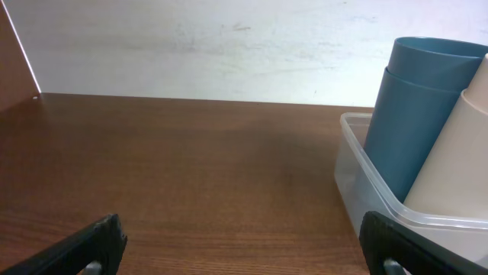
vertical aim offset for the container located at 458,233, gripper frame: 88 millimeters down
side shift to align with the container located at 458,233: 178 millimeters to the right
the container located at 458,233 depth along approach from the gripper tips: 78 millimeters
